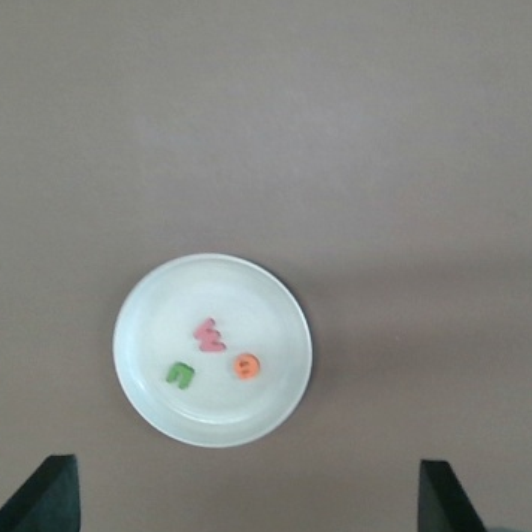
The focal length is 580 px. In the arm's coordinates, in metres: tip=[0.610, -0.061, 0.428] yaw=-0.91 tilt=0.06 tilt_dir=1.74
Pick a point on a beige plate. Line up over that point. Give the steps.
Beige plate: at (212, 348)
Going straight down, the gripper lands at: (298, 281)
Gap right in the image ~ -0.088 m
Gap up in the image ~ -0.069 m
Image right, in the arm's axes = (cos(yaw), sin(yaw)) = (cos(-0.91), sin(-0.91)) = (0.614, -0.790)
Image up, in the arm's axes = (-sin(yaw), cos(yaw)) = (0.790, 0.614)
Move = gap right * image right + gap up * image up = -0.088 * (0.614, -0.790) + (-0.069) * (0.790, 0.614) = (-0.109, 0.027) m
New position = tip + move = (0.610, -0.061) + (-0.109, 0.027) = (0.501, -0.034) m
Distance to move = sqrt((-0.109)**2 + 0.027**2) = 0.112 m
Lined up before the move (within 0.02 m)? 0.112 >= 0.02, so no
